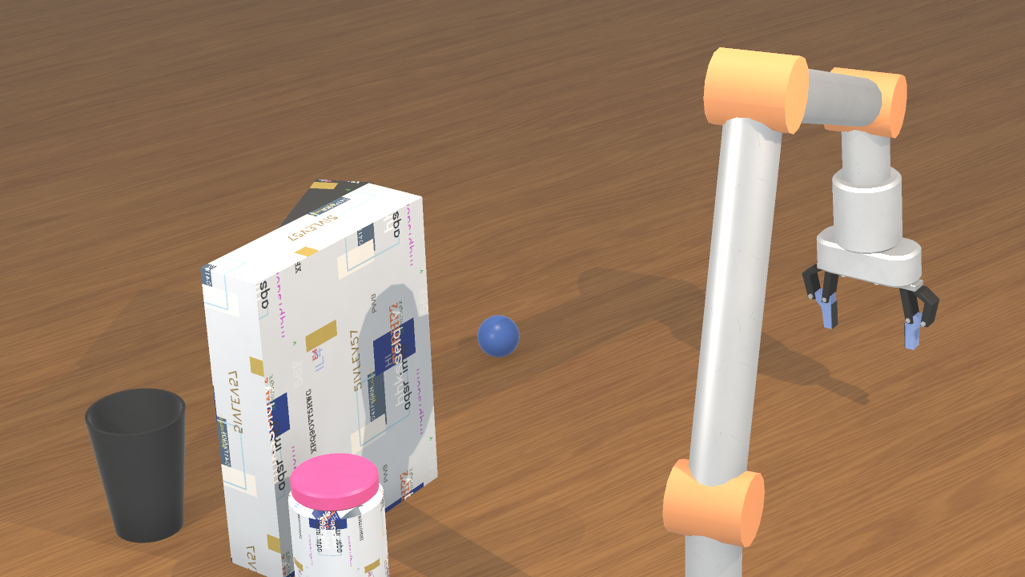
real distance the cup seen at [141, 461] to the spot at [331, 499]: 0.21 meters
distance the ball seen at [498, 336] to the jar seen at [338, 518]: 0.48 meters
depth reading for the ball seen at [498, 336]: 2.06 meters
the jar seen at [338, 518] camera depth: 1.62 meters
